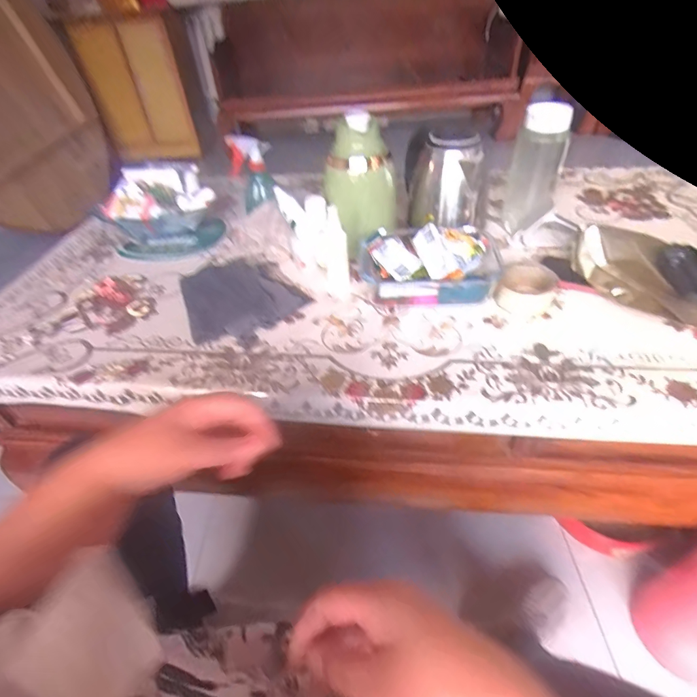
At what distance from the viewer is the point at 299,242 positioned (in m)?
0.70

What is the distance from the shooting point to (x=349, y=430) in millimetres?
591

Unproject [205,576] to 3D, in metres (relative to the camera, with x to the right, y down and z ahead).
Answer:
(-0.322, 0.513, 0.895)

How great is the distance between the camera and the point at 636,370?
0.52m

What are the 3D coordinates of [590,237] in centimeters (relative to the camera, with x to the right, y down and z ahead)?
(38.2, -17.5, 62.8)

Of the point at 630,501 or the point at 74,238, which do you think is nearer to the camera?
the point at 630,501

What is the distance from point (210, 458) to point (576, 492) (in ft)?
1.93

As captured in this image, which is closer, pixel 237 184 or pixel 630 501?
pixel 630 501

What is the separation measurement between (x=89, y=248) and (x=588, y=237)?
957 mm

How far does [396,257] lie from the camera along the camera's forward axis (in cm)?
62.7

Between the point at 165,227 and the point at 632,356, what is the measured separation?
0.84m

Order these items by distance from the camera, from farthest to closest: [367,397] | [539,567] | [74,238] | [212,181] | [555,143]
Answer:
[212,181]
[74,238]
[539,567]
[555,143]
[367,397]

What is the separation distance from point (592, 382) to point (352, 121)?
1.692 feet

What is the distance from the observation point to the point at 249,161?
77.3 centimetres

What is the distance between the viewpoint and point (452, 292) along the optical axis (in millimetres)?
596

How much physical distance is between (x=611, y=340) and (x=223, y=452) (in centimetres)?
53.6

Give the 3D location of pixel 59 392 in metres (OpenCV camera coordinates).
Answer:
(-0.417, 0.064, 0.575)

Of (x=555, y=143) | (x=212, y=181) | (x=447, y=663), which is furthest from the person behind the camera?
(x=212, y=181)

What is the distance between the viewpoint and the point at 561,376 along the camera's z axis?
0.52m

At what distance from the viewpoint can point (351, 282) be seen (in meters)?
0.70

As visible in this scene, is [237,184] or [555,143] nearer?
[555,143]

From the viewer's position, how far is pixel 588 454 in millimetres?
586

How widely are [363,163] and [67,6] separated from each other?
6.715 ft
